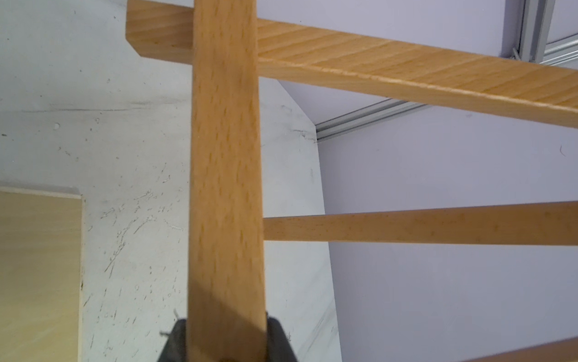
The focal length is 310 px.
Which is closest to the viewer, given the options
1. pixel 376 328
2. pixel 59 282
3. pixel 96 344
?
pixel 59 282

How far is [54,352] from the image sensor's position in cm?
16.2

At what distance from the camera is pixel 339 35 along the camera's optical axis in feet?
0.43

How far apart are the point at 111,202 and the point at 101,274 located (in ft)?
0.16

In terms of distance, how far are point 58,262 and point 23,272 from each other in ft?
0.06

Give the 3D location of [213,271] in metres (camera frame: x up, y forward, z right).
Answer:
(-0.022, 0.080, -0.020)

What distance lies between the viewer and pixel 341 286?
689 millimetres

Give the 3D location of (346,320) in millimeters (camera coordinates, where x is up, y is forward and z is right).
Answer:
(-258, 666, 106)

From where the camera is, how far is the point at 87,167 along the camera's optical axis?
8.01 inches

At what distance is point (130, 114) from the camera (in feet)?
0.82

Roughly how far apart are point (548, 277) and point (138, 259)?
0.62 metres

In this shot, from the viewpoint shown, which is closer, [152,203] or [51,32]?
[51,32]

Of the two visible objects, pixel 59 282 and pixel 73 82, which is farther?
pixel 73 82

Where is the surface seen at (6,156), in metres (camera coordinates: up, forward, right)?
(0.013, 0.157, -0.169)

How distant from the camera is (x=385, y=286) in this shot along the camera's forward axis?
656 mm

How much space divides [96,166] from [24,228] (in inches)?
2.59

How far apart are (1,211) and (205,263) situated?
0.15 m

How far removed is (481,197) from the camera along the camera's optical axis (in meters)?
0.63

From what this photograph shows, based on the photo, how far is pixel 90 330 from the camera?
18.8cm

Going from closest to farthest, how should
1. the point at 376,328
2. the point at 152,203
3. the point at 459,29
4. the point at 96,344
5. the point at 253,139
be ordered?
the point at 253,139, the point at 96,344, the point at 152,203, the point at 459,29, the point at 376,328

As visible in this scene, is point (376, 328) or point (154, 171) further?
point (376, 328)

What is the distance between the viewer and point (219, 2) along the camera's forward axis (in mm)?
94
